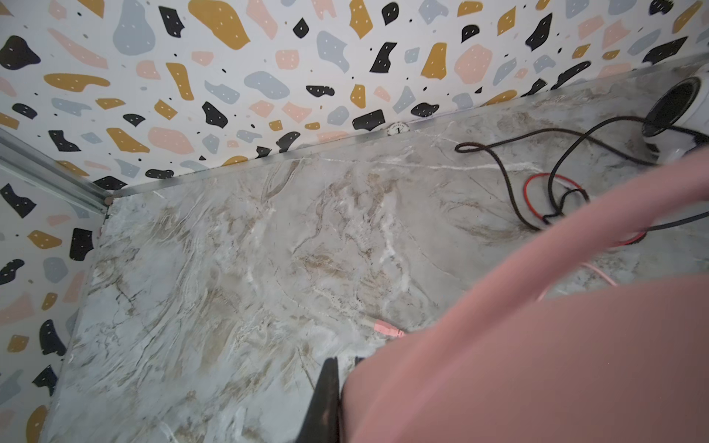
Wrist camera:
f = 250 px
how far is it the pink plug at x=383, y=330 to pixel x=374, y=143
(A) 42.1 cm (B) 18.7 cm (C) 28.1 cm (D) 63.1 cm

C

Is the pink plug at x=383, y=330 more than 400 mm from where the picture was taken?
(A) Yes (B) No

B

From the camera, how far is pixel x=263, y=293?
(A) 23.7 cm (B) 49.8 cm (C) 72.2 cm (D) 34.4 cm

D

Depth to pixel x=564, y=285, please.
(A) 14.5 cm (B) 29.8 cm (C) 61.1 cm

B

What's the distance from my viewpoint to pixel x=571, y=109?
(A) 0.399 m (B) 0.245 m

A

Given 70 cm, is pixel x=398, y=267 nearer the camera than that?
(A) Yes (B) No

A

